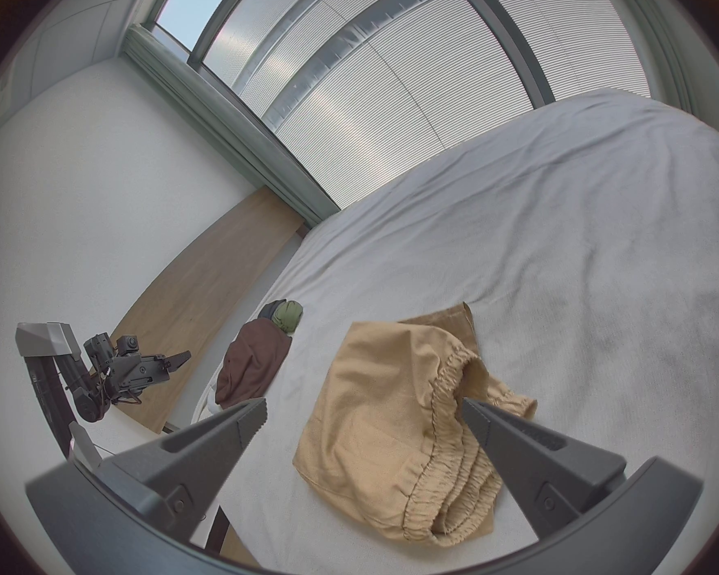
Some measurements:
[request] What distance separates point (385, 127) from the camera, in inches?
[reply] Roughly 39.6 in
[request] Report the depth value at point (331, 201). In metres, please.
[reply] Roughly 1.371 m
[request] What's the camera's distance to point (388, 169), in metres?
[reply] Roughly 1.172 m
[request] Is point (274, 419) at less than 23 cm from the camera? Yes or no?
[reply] No
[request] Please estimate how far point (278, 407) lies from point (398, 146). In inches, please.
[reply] Roughly 51.4 in
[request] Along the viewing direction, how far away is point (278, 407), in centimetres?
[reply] Roughly 38.7 cm
